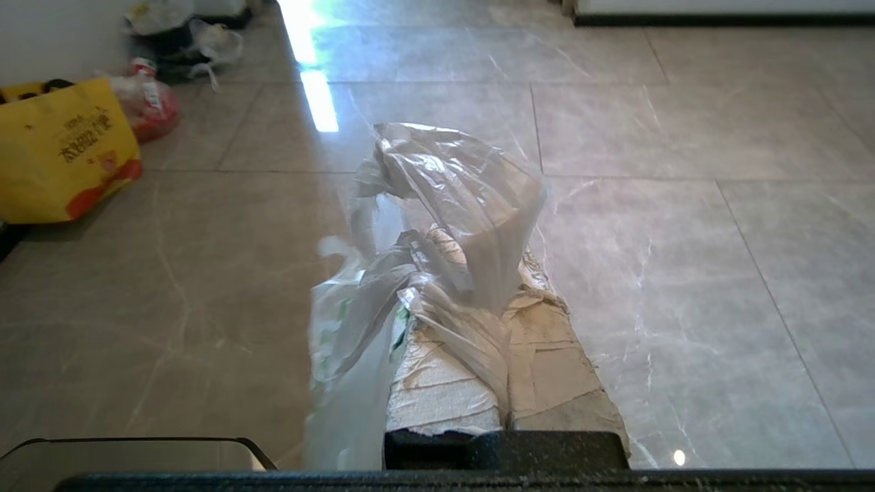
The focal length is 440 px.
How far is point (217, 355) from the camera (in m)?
0.790
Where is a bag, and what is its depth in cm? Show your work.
Location: (68, 142)
Edges: (45, 94), (78, 216)
Span in pixels = √((78 - 45)² + (216 - 94)²) = 126 px
Actual span ≈ 25.0 cm
Depth = focal length × actual span / span in pixels = 440 × 25.0 / 126 = 87.3 cm
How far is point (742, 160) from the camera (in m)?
1.082
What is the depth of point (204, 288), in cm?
88.4
